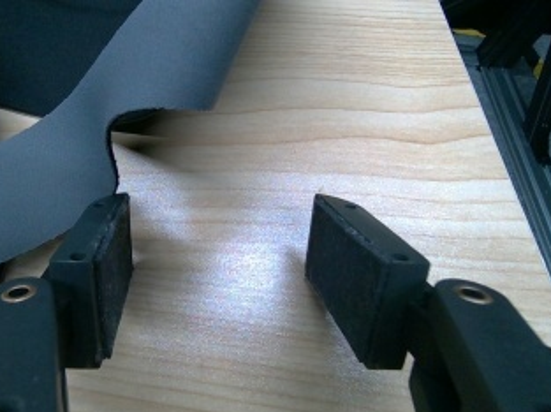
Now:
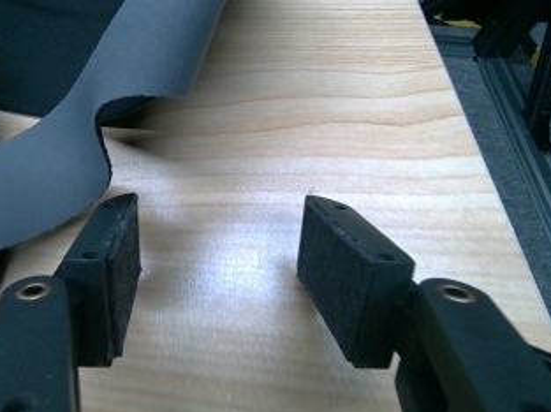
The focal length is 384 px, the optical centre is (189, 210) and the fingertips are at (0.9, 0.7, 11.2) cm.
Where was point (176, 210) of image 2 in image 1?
[186, 224]
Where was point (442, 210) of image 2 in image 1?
[467, 234]
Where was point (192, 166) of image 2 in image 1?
[205, 178]
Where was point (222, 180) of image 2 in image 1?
[236, 195]
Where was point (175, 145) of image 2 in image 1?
[187, 154]
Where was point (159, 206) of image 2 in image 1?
[168, 220]
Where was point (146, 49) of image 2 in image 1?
[169, 55]
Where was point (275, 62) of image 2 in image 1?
[293, 69]
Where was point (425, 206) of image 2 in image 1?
[450, 231]
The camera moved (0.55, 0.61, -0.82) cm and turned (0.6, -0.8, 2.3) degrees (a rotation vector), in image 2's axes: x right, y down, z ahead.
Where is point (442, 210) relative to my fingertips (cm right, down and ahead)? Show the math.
Same point in image 1: (467, 234)
Lens distortion: small
Corrected for the turn = (467, 234) rotated by (-0.6, 0.8, -2.3) degrees = (476, 227)
Disparity in x = 476 − 442 = 34 px
Pixels from centre = 476 − 189 = 287 px
Depth = (focal length × move right − pixels from centre × move ahead) / disparity = (384 × 0.55 − 287 × (-0.82)) / 34 = (211.2 − (-235.34)) / 34 = 446.54 / 34 = 13.1 cm
Right of the camera = (x − centre x) × depth / focal length = (442 − 189) × 13.1 / 384 = 8.6 cm
Down from the camera = (y − centre y) × depth / focal length = (210 − 210) × 13.1 / 384 = 0.0 cm
Offset = (right, down, depth) − fingertips = (8.6, 0.0, 13.1) − (0.9, 0.7, 11.2) = (7.7, -0.7, 1.9) cm
Would the fingertips close on that exact spot? no
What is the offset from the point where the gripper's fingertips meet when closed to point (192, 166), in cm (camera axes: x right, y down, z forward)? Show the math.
Same point in image 1: (205, 178)
Lens distortion: small
Corrected for the turn = (205, 178) rotated by (-0.6, 0.8, -2.3) degrees = (209, 181)
Disparity in x = 209 − 192 = 17 px
Pixels from centre = 209 − 189 = 20 px
Depth = (focal length × move right − pixels from centre × move ahead) / disparity = (384 × 0.55 − 20 × (-0.82)) / 17 = (211.2 − (-16.4)) / 17 = 227.6 / 17 = 13.4 cm
Right of the camera = (x − centre x) × depth / focal length = (192 − 189) × 13.4 / 384 = 0.1 cm
Down from the camera = (y − centre y) × depth / focal length = (166 − 210) × 13.4 / 384 = -1.5 cm
Offset = (right, down, depth) − fingertips = (0.1, -1.5, 13.4) − (0.9, 0.7, 11.2) = (-0.8, -2.2, 2.2) cm
Would the fingertips close on that exact spot? no
